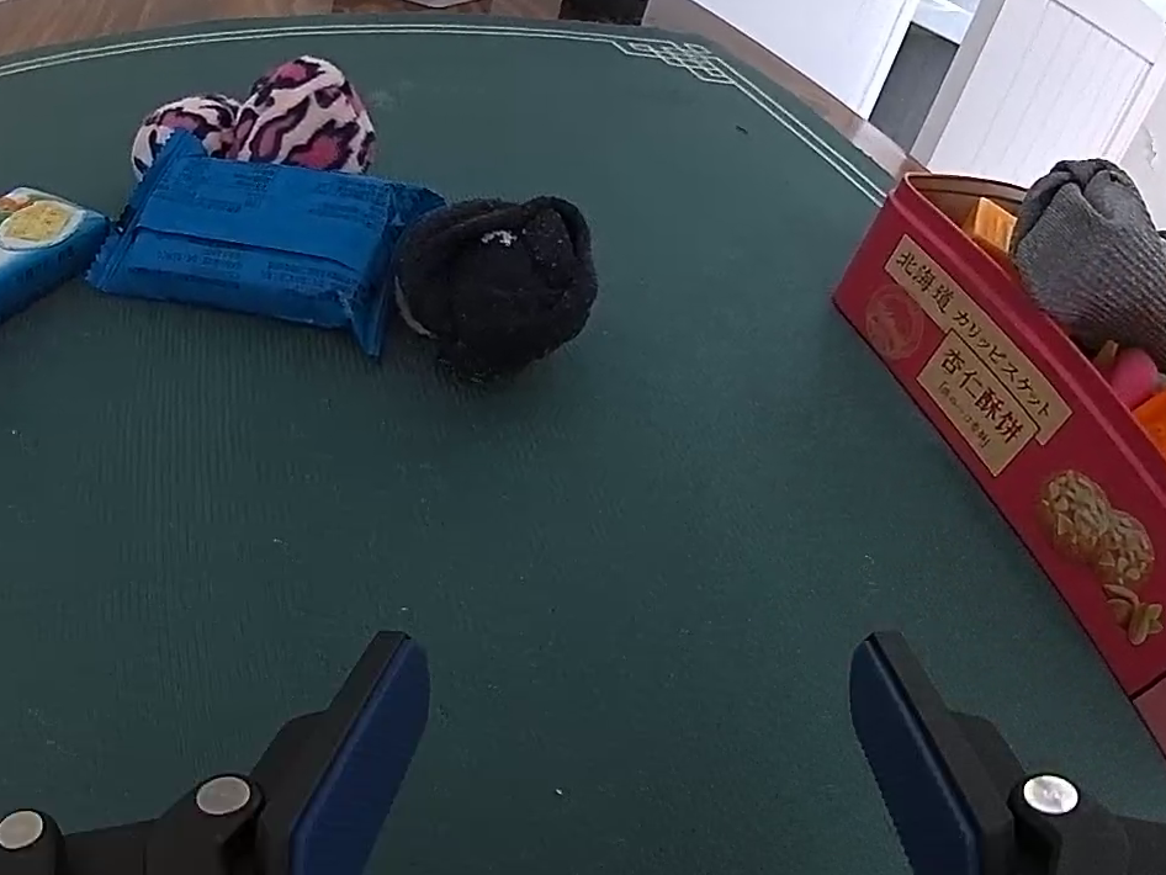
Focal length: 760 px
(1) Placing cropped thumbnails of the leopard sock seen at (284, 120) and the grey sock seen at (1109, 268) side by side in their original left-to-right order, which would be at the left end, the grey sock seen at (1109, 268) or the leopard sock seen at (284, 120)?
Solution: the leopard sock
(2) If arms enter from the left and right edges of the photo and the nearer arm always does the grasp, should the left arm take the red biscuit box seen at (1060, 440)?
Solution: no
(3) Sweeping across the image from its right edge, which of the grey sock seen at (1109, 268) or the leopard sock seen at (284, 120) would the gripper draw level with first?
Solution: the grey sock
